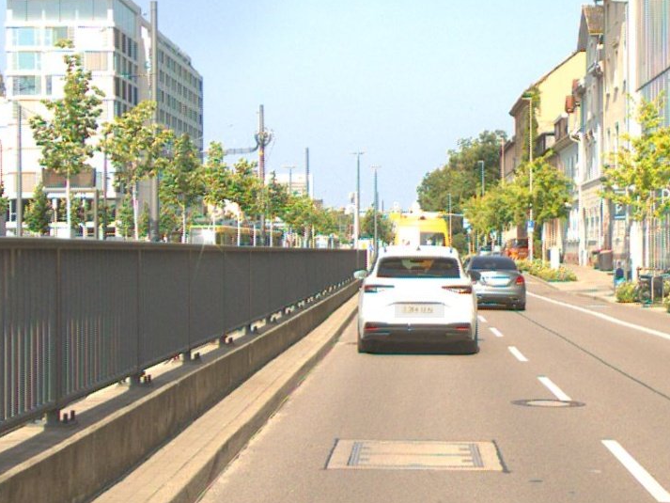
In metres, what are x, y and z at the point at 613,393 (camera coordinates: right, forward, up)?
(2.98, 16.13, -1.45)

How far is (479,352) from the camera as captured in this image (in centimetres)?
2259

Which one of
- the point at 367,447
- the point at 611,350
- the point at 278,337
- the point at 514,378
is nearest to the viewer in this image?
the point at 367,447

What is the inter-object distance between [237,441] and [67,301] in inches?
116

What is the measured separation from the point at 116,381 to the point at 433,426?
11.0 ft

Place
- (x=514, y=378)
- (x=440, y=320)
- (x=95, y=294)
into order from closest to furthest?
(x=95, y=294), (x=514, y=378), (x=440, y=320)

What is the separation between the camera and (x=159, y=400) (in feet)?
35.0

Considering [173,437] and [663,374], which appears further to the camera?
[663,374]

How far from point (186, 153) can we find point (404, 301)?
39467 mm

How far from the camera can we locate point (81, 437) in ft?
26.8

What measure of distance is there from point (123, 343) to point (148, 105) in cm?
4075

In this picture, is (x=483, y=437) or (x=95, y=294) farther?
(x=483, y=437)

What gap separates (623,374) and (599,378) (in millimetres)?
721

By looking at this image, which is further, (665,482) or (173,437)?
(173,437)

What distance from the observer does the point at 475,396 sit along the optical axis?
51.8 ft

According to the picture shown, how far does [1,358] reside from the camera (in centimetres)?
732

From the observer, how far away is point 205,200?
7089 cm

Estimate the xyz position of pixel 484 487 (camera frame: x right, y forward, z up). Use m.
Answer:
(0.97, 9.77, -1.46)

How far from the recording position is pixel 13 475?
686cm

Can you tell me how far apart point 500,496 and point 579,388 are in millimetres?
7438

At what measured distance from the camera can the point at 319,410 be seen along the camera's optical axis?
47.5 ft

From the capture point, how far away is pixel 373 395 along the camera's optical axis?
15737 millimetres

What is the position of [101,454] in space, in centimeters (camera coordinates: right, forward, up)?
(-131, 868, -109)
